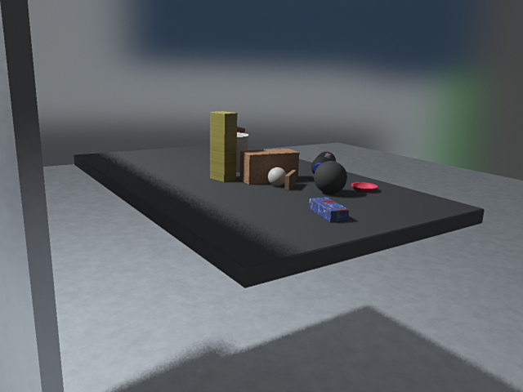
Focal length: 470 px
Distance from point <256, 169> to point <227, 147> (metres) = 0.08
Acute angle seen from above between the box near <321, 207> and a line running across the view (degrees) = 70
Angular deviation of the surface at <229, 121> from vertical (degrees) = 0
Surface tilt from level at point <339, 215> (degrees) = 89
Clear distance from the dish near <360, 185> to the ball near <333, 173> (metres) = 0.03
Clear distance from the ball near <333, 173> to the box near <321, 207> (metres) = 0.07
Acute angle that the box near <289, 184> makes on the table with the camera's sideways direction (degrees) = 72
